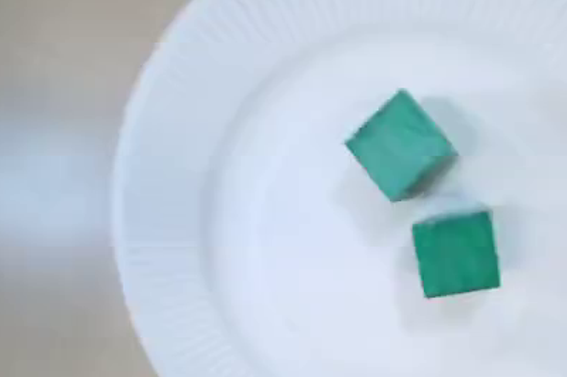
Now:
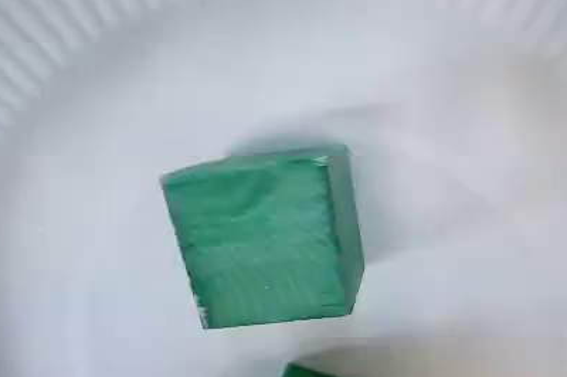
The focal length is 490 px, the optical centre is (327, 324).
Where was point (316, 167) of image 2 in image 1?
moved
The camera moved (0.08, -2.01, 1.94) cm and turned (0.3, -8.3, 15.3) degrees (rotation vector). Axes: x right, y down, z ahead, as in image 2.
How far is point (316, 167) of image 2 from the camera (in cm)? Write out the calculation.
Match in image 1: it moved, so can't triangulate
Depth: about 8.1 cm
